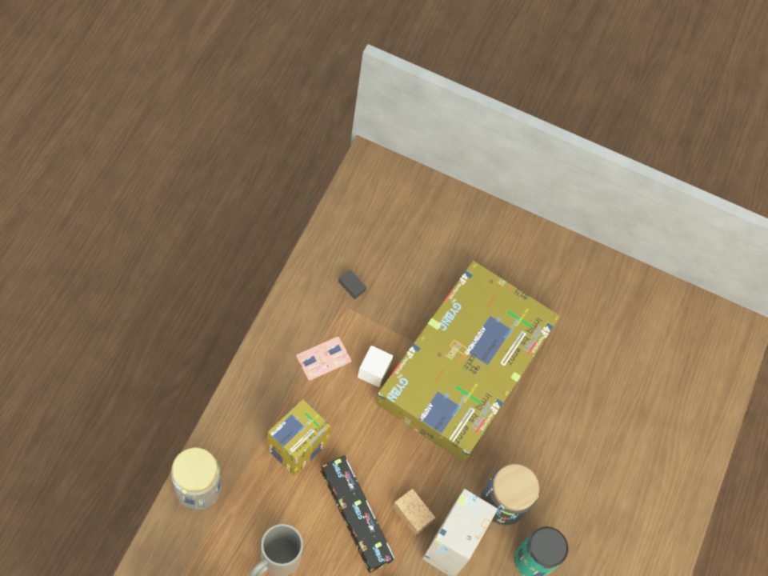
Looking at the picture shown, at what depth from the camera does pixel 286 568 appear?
1.850m

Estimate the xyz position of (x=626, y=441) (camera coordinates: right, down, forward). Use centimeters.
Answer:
(43.5, 27.6, 207.0)

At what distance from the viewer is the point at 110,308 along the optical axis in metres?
2.799

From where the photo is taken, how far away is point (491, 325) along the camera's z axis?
6.787ft

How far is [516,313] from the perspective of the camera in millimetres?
2083

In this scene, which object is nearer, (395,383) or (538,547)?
(538,547)

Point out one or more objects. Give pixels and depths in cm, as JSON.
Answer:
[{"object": "jar", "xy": [196, 478], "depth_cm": 183.7}]

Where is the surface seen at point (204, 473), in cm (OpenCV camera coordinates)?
(-28.8, 29.7, 184.2)

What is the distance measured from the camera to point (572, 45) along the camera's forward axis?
3261mm

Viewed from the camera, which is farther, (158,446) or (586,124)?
(586,124)

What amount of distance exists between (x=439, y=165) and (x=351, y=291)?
1.060ft

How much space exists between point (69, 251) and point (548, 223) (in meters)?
1.258

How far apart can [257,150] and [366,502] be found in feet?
4.385

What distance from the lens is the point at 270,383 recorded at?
6.721ft

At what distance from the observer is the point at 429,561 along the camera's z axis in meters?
1.933

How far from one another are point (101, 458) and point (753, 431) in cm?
157.1

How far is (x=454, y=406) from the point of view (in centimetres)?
199.9

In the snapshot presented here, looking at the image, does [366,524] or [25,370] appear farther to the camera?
[25,370]
